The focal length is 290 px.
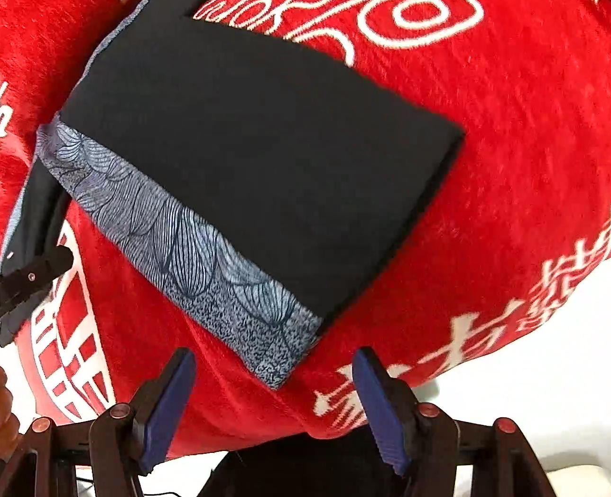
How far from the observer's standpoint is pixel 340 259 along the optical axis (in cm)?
11.5

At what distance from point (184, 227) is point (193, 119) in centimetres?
6.1

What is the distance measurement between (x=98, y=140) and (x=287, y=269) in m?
0.191

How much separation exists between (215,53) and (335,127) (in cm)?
9.6

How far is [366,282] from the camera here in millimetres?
118

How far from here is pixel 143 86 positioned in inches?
6.43

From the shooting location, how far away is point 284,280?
11.9 cm

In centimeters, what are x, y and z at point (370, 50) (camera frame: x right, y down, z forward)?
(3.3, -9.3, 11.1)

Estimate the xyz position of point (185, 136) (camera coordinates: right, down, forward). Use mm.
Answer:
(-63, -62, 141)

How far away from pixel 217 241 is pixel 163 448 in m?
0.090

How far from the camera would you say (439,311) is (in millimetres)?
118

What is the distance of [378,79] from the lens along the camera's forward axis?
0.367 ft

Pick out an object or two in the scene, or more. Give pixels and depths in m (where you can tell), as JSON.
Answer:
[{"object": "pants", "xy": [261, 158], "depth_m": 0.123}, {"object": "red blanket", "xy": [540, 144]}, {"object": "grey-blue waistband", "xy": [185, 257]}]

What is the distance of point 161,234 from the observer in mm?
140

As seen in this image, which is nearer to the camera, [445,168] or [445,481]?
[445,481]

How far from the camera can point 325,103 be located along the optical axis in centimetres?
11.5

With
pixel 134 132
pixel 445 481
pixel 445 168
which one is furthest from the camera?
pixel 134 132

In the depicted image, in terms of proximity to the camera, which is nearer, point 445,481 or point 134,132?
point 445,481
